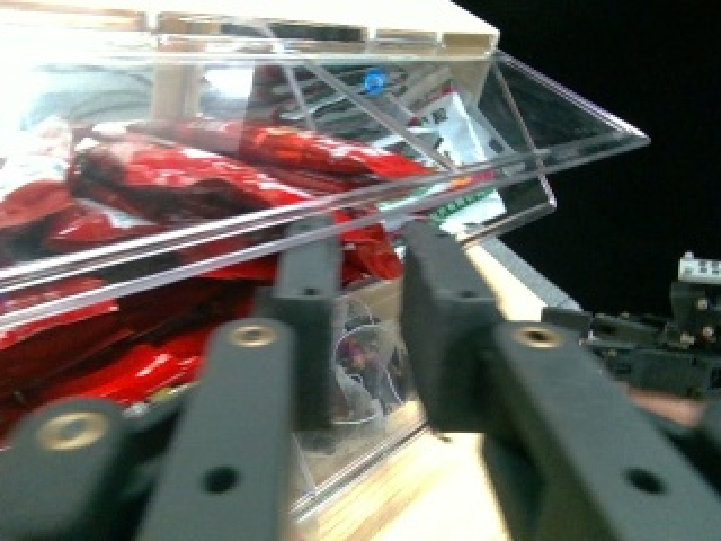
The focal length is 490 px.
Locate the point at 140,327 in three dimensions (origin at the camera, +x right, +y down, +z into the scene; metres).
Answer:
(-0.044, 0.012, 0.096)

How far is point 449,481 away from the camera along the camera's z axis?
13.81 inches

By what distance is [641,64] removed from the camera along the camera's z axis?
868 mm

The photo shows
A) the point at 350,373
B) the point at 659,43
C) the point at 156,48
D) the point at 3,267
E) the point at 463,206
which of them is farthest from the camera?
the point at 659,43

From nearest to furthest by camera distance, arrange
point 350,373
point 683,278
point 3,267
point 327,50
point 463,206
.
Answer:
point 3,267 < point 327,50 < point 463,206 < point 350,373 < point 683,278

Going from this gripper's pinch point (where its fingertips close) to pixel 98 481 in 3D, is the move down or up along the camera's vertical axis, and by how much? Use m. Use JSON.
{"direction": "down", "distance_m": 0.020}

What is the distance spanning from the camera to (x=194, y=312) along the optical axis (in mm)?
96

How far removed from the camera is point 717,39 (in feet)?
2.566

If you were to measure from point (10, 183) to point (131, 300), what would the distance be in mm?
29

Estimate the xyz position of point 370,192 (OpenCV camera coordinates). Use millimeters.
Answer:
(2, -19, 118)

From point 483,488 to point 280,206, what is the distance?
0.326 metres

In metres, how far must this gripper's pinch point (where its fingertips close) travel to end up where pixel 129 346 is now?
0.055

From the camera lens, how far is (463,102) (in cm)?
24.2

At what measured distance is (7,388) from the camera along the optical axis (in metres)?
0.083

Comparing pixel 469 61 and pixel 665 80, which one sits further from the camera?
pixel 665 80

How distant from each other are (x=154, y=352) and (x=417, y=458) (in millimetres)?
300

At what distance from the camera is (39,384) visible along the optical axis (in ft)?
0.279

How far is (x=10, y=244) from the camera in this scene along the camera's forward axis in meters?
0.077

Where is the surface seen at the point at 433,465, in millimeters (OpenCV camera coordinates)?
(52, 141, 356)

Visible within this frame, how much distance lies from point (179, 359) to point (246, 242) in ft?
0.084

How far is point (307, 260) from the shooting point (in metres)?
0.092

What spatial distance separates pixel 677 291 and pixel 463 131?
0.236 metres

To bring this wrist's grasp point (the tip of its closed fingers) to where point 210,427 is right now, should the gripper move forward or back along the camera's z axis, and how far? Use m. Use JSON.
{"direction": "back", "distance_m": 0.056}

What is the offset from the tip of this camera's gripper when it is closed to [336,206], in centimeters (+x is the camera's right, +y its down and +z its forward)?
(-1.0, -1.7, 0.4)

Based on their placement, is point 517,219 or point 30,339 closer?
point 30,339

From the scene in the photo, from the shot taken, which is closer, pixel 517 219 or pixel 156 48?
pixel 156 48

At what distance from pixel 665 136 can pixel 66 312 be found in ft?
3.350
